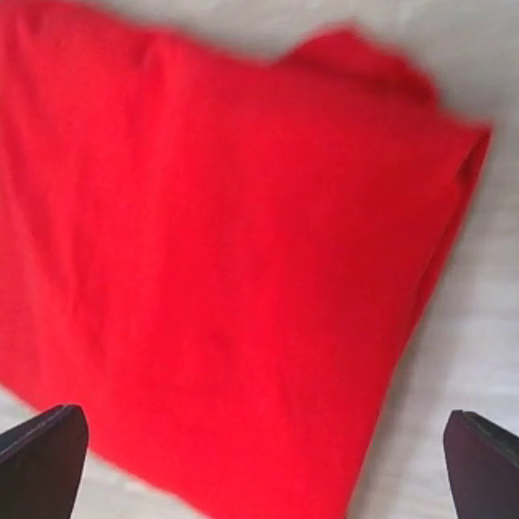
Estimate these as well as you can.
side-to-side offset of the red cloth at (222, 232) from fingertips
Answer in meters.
Left 0.019 meters
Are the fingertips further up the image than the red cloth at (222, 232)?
No
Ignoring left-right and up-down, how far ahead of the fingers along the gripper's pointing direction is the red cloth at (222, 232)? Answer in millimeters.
126 millimeters
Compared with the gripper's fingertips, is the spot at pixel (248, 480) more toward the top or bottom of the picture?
Bottom
